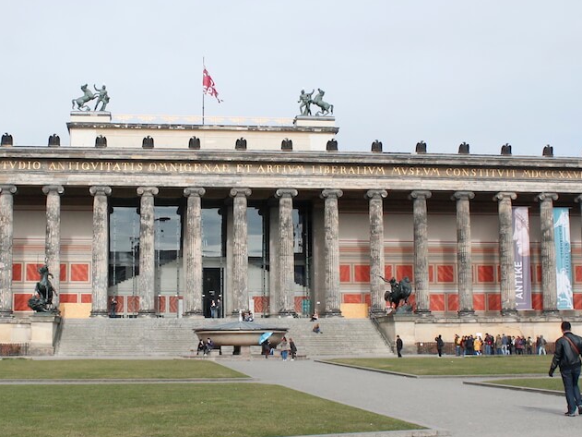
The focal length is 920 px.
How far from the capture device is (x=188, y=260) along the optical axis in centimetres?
6386

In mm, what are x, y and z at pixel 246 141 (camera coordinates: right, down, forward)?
(-3338, -5762, 69154)

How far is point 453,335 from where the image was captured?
63774mm

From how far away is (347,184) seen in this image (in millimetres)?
66075

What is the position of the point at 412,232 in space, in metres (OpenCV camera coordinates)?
(9.24, 1.05, 70.99)

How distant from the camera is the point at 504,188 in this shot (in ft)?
224

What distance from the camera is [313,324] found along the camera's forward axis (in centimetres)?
6087

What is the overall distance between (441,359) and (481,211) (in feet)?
86.1

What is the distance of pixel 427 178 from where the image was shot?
6719 centimetres

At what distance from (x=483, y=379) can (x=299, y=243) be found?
4054 cm

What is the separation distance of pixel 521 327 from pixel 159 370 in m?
36.4

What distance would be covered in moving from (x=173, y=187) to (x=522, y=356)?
2565 cm

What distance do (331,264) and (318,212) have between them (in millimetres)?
6099

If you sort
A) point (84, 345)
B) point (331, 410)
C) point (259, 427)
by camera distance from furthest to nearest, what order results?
point (84, 345) → point (331, 410) → point (259, 427)

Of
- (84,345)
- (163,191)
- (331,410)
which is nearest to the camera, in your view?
(331,410)

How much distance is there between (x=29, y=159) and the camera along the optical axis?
62670mm

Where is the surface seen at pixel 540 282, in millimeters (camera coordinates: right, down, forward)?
(18927, 4829, 71536)

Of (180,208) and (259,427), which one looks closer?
(259,427)

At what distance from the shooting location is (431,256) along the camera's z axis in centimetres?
7149

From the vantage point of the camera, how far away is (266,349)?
5152 cm

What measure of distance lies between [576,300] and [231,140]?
2889 centimetres

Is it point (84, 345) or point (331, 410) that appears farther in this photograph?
point (84, 345)

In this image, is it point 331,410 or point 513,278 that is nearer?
point 331,410
